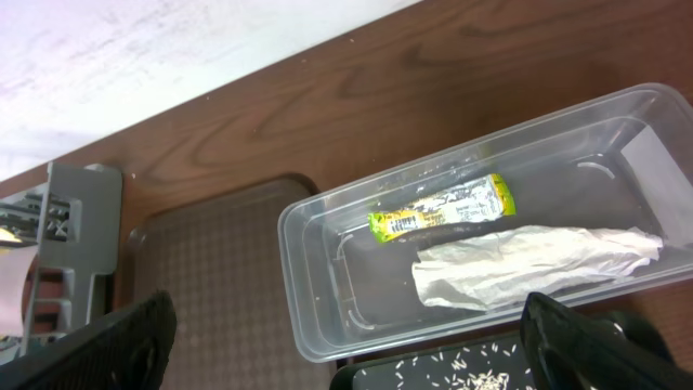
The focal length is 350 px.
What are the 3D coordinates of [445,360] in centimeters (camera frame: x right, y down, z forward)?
(9.7, 15.8, 33.1)

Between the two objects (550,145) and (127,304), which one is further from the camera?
(127,304)

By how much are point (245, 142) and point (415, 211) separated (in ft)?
0.883

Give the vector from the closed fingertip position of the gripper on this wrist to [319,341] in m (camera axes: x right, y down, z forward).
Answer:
(-0.019, 0.085, 0.189)

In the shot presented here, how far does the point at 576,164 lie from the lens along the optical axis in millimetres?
338

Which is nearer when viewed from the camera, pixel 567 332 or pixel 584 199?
pixel 567 332

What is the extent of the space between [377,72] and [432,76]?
0.233 feet

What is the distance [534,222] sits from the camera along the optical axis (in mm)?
336

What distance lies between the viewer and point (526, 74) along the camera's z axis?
0.385 m

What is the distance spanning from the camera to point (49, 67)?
447mm

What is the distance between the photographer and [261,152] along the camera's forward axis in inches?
18.69

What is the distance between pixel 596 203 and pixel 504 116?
4.87 inches

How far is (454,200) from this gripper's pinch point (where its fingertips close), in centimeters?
25.9

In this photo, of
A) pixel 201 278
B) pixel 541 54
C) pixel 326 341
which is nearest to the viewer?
pixel 326 341

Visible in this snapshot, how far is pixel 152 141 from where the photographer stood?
0.553 meters

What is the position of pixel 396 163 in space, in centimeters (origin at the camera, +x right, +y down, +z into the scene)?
(6.2, -3.5, 40.7)

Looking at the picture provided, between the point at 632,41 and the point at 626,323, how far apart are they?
0.279 metres

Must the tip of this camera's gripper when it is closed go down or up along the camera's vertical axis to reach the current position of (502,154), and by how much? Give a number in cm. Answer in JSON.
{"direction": "up", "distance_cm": 7.1}

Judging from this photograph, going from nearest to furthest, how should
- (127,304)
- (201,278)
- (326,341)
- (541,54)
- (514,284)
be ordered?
(326,341) < (514,284) < (541,54) < (201,278) < (127,304)

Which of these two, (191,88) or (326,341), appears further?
(191,88)

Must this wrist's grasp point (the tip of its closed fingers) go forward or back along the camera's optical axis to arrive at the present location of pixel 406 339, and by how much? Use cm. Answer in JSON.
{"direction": "forward", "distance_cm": 22.2}

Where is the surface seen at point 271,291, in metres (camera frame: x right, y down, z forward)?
(-0.084, 0.115, 0.411)

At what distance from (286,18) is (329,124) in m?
0.145

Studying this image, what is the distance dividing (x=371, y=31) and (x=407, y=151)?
0.183 meters

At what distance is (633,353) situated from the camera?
6.3 centimetres

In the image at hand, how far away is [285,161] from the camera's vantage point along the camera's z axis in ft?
1.501

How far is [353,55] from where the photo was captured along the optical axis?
468mm
